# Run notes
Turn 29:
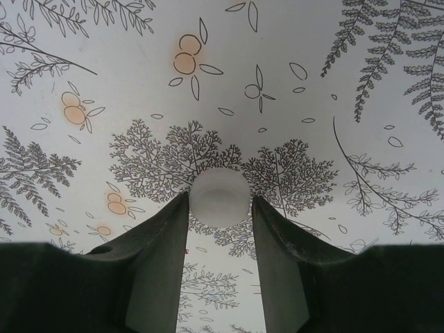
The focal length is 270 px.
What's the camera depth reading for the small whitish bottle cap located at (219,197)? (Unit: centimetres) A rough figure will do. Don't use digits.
fourteen centimetres
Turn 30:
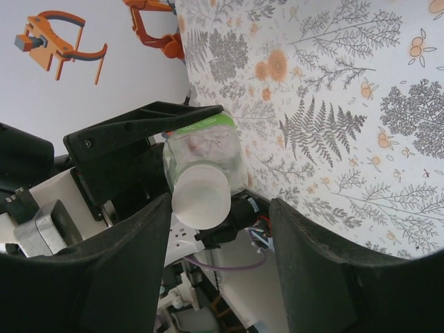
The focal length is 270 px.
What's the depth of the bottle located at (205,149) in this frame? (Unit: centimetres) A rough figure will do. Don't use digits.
nineteen centimetres
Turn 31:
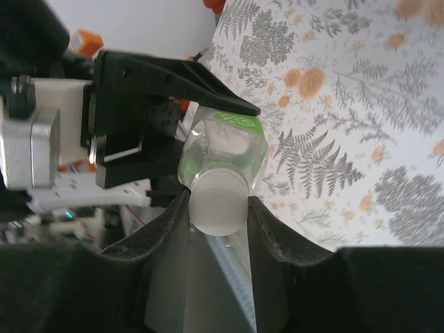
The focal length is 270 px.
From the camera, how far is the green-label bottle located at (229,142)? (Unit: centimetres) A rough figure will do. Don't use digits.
seventeen centimetres
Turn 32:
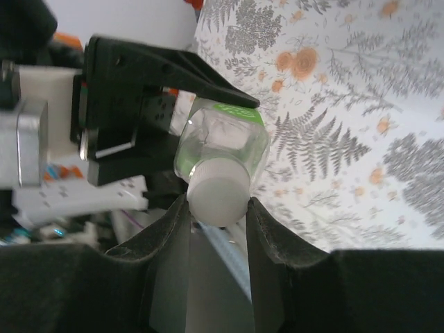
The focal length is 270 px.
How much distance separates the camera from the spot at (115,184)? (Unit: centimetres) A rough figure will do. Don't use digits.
forty-seven centimetres
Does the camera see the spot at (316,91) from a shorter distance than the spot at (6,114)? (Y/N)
N
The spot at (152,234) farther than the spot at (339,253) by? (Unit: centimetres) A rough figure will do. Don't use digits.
six centimetres
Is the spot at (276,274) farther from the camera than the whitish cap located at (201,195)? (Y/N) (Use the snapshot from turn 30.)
Y
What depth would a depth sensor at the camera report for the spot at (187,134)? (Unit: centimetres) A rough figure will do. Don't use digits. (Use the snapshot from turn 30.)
nineteen centimetres
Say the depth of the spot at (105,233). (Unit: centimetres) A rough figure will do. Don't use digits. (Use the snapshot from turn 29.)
eighteen centimetres
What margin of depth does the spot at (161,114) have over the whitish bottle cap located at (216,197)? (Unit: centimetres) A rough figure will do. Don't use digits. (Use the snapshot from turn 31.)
eleven centimetres
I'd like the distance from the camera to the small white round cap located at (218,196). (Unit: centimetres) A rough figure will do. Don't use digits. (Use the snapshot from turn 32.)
thirteen centimetres
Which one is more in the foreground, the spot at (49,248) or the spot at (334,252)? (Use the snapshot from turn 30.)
the spot at (334,252)
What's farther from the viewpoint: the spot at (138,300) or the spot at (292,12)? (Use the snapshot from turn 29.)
the spot at (292,12)
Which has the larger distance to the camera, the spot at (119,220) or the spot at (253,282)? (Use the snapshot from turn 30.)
the spot at (253,282)
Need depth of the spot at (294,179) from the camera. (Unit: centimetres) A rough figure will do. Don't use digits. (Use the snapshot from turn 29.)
fourteen centimetres
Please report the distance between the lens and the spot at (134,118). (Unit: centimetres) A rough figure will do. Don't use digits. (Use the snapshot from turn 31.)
twenty-two centimetres
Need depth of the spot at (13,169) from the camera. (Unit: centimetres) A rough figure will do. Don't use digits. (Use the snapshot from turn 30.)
twenty-four centimetres
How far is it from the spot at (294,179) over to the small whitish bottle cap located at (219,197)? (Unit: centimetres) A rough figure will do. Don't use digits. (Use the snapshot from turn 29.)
four centimetres
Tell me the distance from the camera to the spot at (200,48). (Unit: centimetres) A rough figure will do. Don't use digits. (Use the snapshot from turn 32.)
sixty-four centimetres
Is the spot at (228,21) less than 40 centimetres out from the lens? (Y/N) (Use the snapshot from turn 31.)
N
